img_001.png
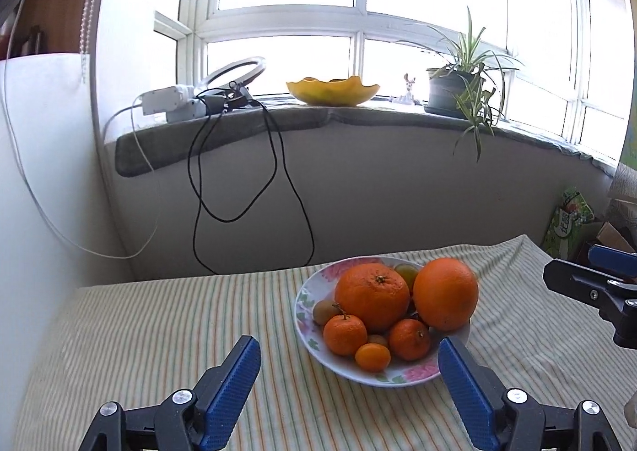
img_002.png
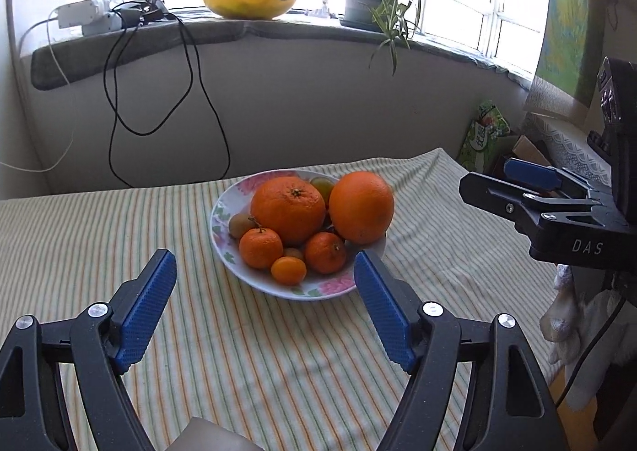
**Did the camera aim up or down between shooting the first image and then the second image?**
down

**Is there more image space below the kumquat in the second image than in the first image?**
yes

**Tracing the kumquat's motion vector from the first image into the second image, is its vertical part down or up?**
up

